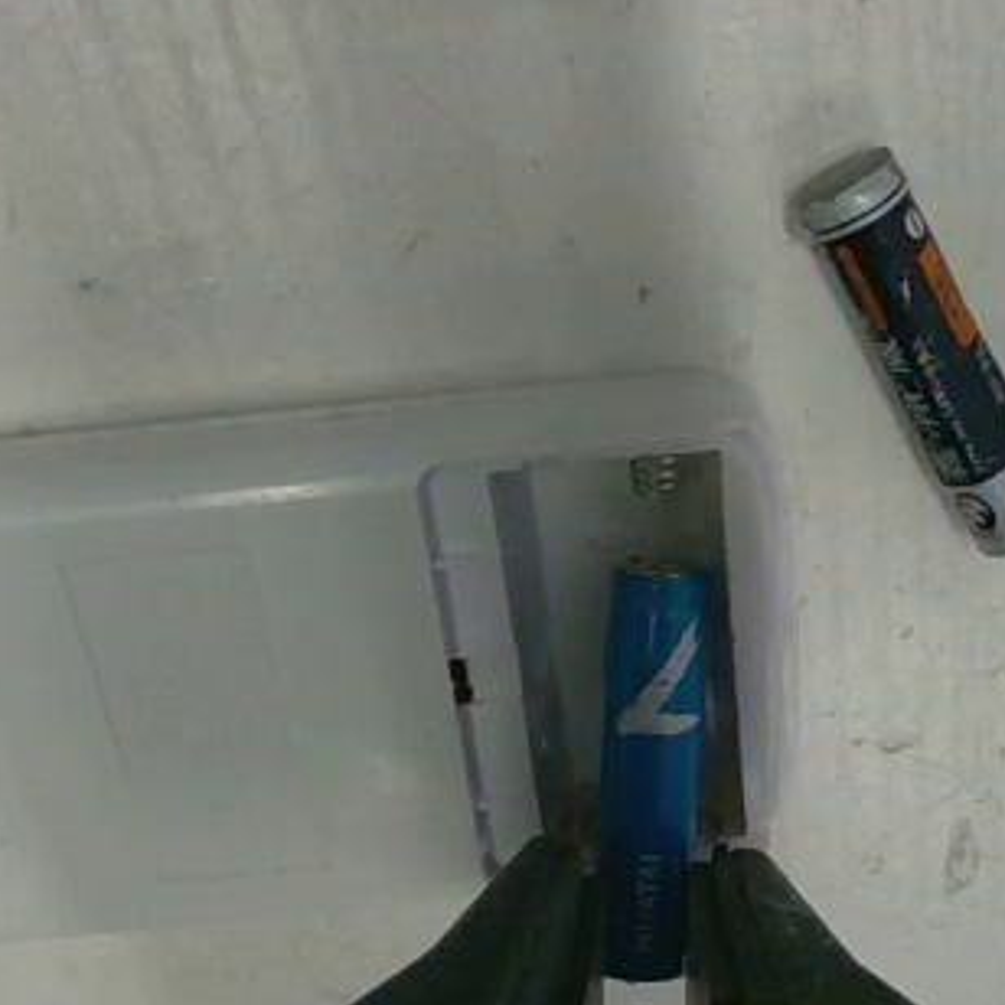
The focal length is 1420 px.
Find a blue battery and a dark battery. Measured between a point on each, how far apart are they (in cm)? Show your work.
Blue battery: pixel (654, 644), depth ~ 13.5 cm
Dark battery: pixel (856, 207), depth ~ 12.7 cm
Difference across the image ~ 4.3 cm
Depth difference = 13.5 - 12.7 = 0.8 cm
Straight-line distance = sqrt(difference across the image**2 + depth difference**2) = sqrt(4.3**2 + 0.8**2) = 4.4 cm
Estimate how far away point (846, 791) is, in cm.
17.0
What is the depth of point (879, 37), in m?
0.13
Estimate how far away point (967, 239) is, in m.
0.14
